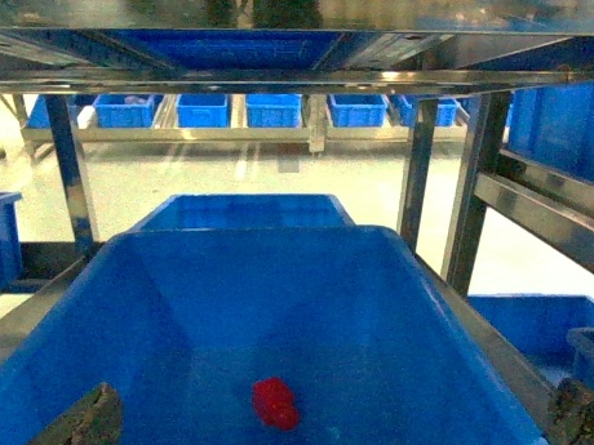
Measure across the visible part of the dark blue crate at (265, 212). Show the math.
Real span: about 32.8 cm
Endpoints: (153, 212), (345, 212)
Span in pixels = 345 - 153 = 192 px
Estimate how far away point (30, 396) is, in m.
0.36
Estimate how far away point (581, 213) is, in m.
0.69
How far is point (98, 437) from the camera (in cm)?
8.7
